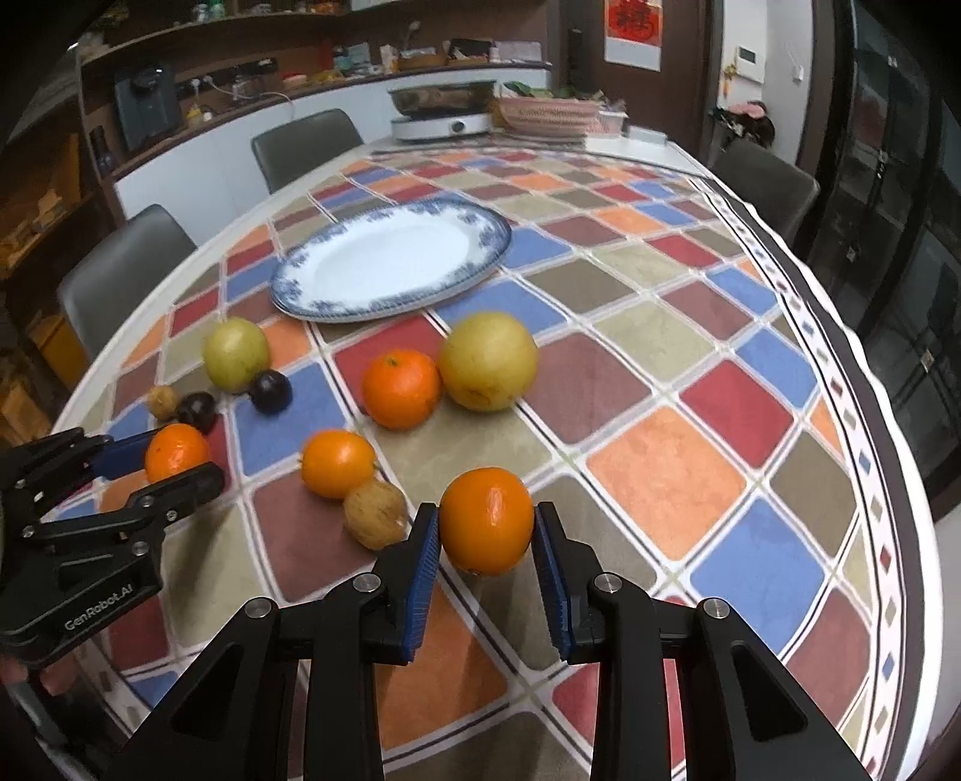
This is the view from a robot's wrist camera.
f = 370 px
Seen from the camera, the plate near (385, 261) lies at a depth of 29.3 centimeters.
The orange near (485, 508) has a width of 2.8 centimeters.
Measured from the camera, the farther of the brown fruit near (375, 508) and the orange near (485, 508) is the brown fruit.
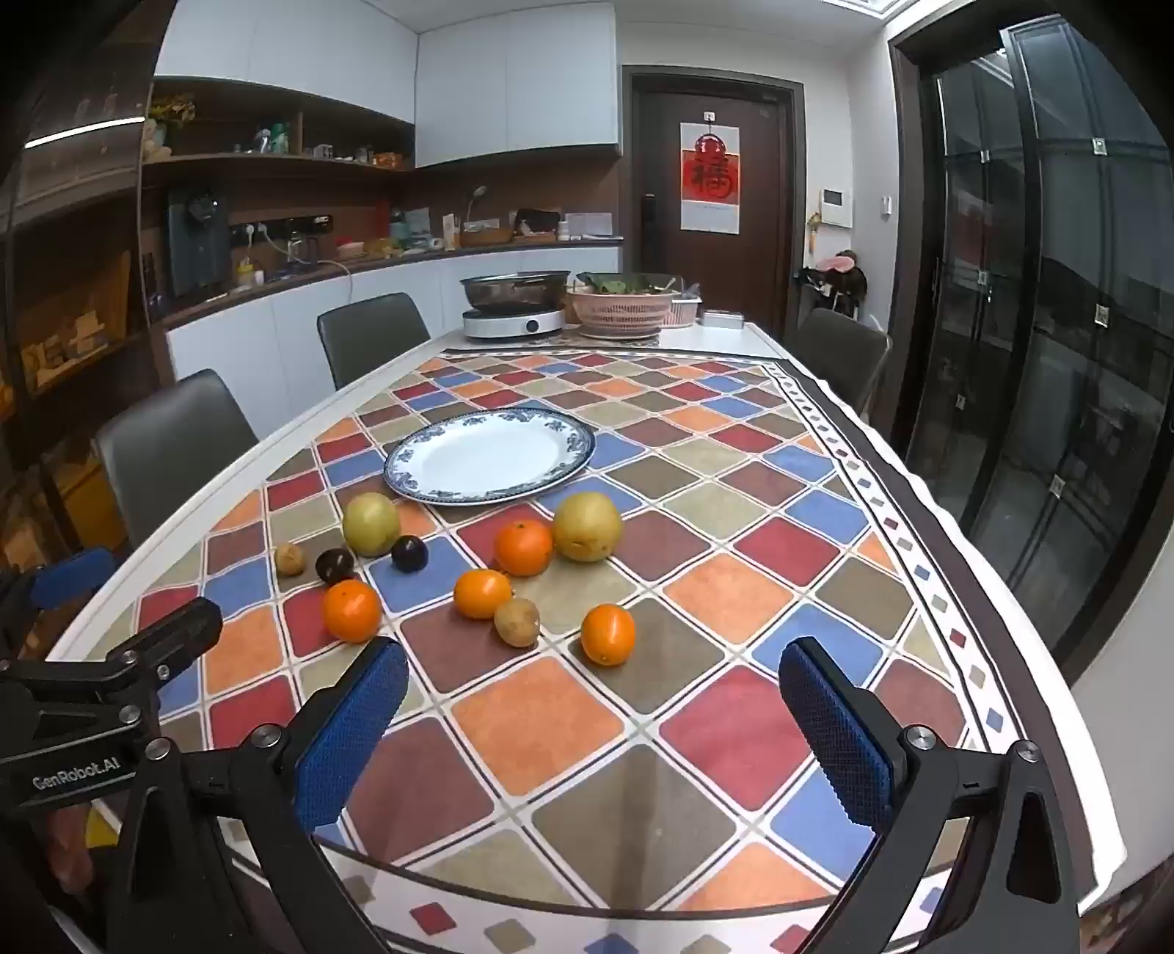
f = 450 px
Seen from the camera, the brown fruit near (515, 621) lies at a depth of 24.4 centimeters.
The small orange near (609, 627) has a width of 2.9 centimeters.
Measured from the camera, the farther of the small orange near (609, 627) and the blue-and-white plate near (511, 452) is the blue-and-white plate.
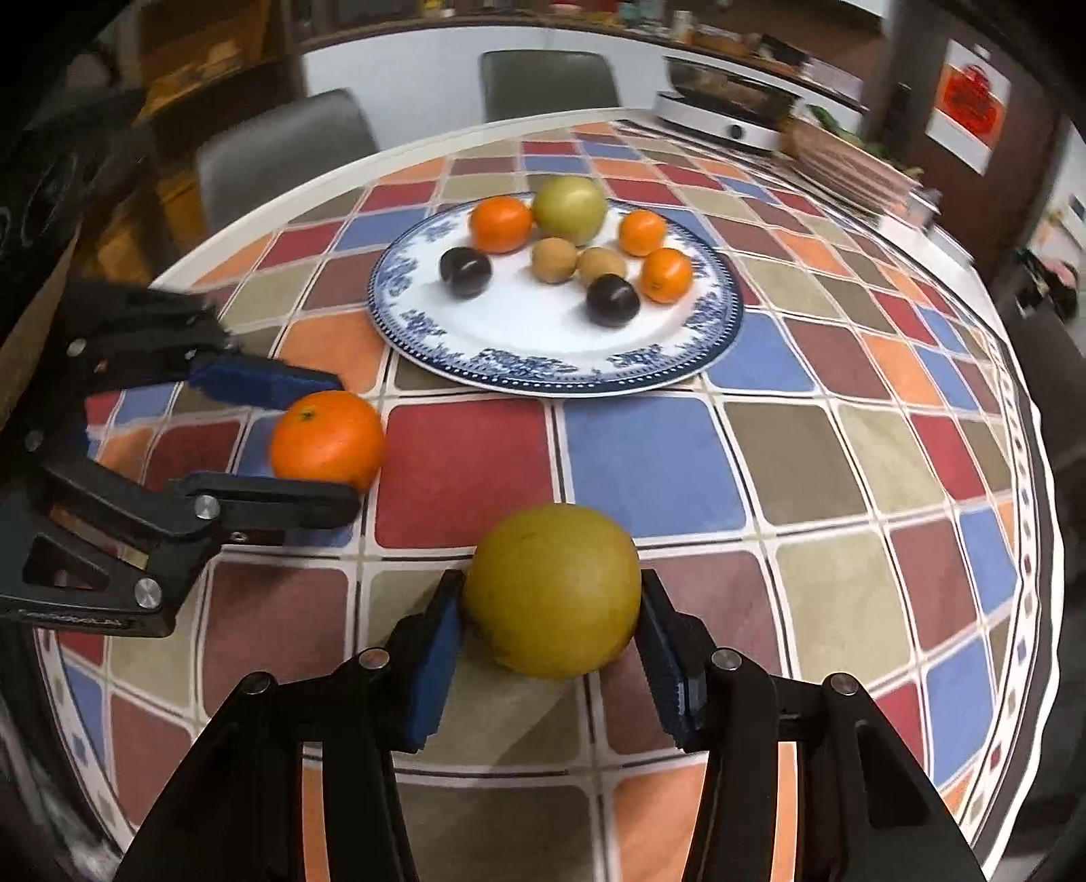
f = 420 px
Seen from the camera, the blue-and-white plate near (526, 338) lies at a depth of 19.6 centimeters.
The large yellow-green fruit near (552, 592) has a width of 4.6 centimeters.
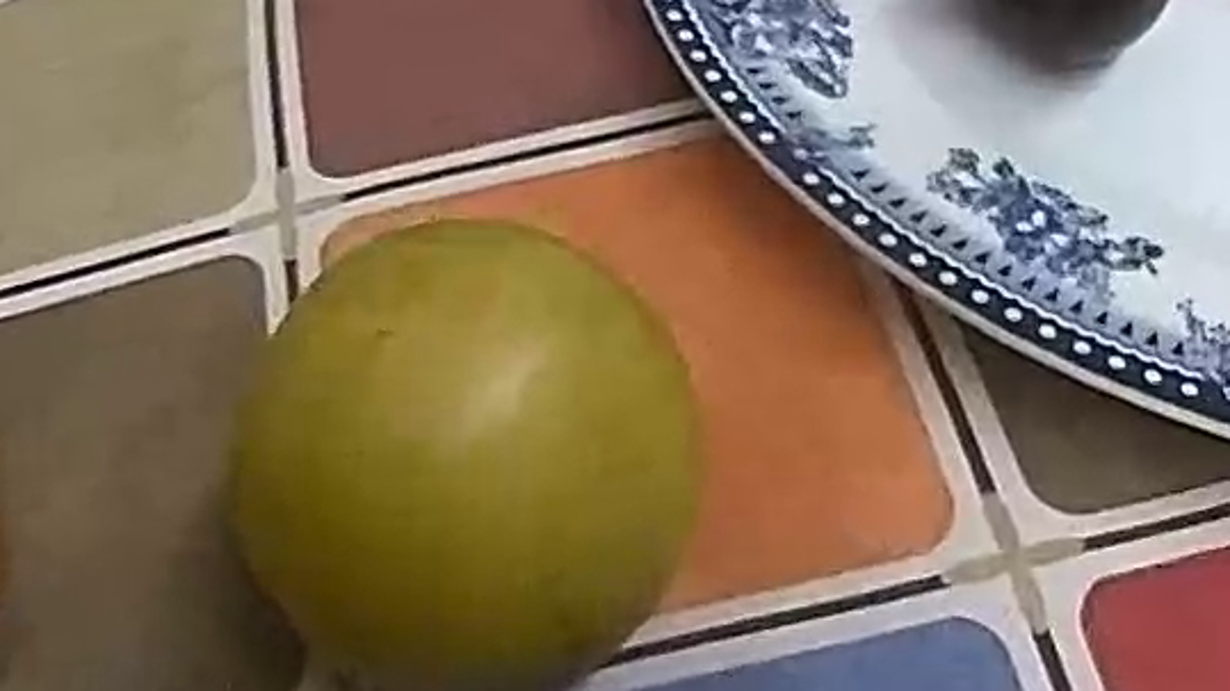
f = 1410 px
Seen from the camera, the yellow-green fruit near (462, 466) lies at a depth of 12.4 centimeters.
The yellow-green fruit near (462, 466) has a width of 4.5 centimeters.
